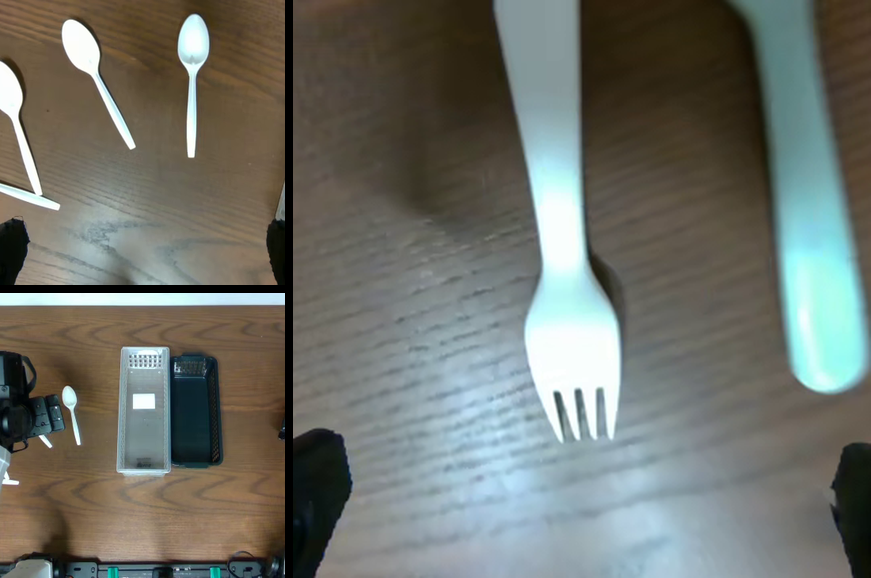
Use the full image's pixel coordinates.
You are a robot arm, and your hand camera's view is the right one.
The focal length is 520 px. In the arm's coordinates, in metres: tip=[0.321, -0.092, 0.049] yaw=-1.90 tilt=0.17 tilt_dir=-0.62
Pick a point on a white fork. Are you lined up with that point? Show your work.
White fork: at (560, 209)
Where the gripper would land: (578, 361)
Offset right in the picture ≈ -0.005 m
Offset up in the picture ≈ 0.042 m
Picture right, in the arm's axes = (cos(yaw), sin(yaw)) = (cos(-1.90), sin(-1.90)) = (-0.323, -0.946)
Picture up, in the arm's axes = (-sin(yaw), cos(yaw)) = (0.946, -0.323)
Move = offset right * picture right + offset up * picture up = -0.005 * (-0.323, -0.946) + 0.042 * (0.946, -0.323) = (0.041, -0.009) m
Target = tip + move = (0.321, -0.092) + (0.041, -0.009) = (0.362, -0.101) m
Length of the move = sqrt(0.041^2 + (-0.009)^2) = 0.042 m
Lined up (within 0.02 m)? 0.042 >= 0.02, so no
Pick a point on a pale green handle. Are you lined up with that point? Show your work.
Pale green handle: at (809, 225)
Where the gripper would land: (578, 361)
Offset right in the picture ≈ 0.062 m
Offset up in the picture ≈ 0.038 m
Picture right, in the arm's axes = (cos(yaw), sin(yaw)) = (cos(-1.90), sin(-1.90)) = (-0.323, -0.946)
Picture up, in the arm's axes = (-sin(yaw), cos(yaw)) = (0.946, -0.323)
Move = offset right * picture right + offset up * picture up = 0.062 * (-0.323, -0.946) + 0.038 * (0.946, -0.323) = (0.016, -0.071) m
Target = tip + move = (0.321, -0.092) + (0.016, -0.071) = (0.337, -0.163) m
Length of the move = sqrt(0.016^2 + (-0.071)^2) = 0.073 m
Lined up (within 0.02 m)? 0.073 >= 0.02, so no
